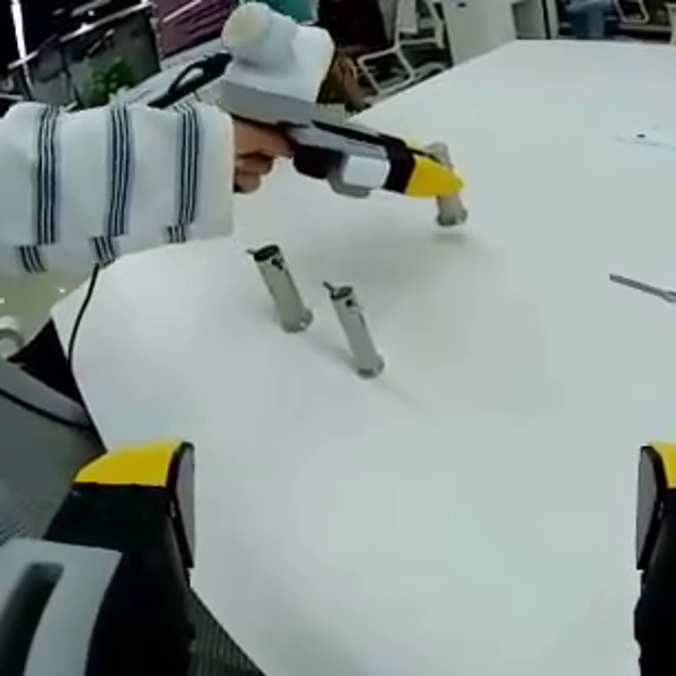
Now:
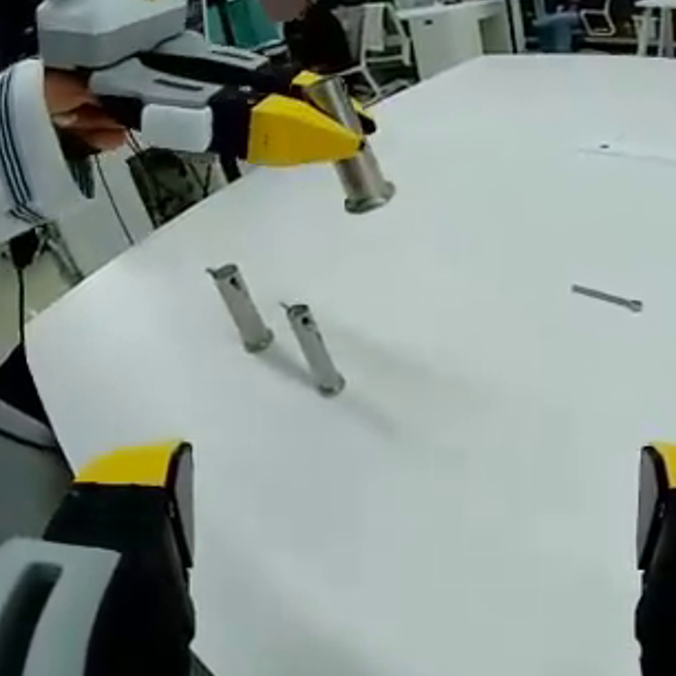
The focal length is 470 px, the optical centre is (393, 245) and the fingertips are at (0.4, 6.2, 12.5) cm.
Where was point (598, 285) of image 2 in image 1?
[635, 275]
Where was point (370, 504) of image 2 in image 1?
[403, 486]
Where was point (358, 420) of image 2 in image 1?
[394, 403]
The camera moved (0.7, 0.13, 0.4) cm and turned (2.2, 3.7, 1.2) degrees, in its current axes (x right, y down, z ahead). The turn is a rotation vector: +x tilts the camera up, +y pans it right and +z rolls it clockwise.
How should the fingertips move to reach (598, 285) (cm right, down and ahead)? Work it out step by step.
Match in image 1: (635, 275)
Lens distortion: too large to triangulate
Depth by eye ~ 30.9 cm
Right of the camera ~ 14.5 cm
Down from the camera ~ 2.9 cm
From the fingertips = (right, down, depth) - fingertips = (14.5, 2.9, 30.9) - (0.4, 6.2, 12.5) = (14.1, -3.3, 18.4) cm
Would closing now pinch that exact spot? no
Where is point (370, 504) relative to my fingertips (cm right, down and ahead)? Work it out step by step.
Match in image 1: (403, 486)
Lens distortion: too large to triangulate
Depth by eye ~ 20.6 cm
Right of the camera ~ -1.2 cm
Down from the camera ~ 12.8 cm
From the fingertips = (right, down, depth) - fingertips = (-1.2, 12.8, 20.6) - (0.4, 6.2, 12.5) = (-1.6, 6.6, 8.1) cm
Would closing now pinch that exact spot? no
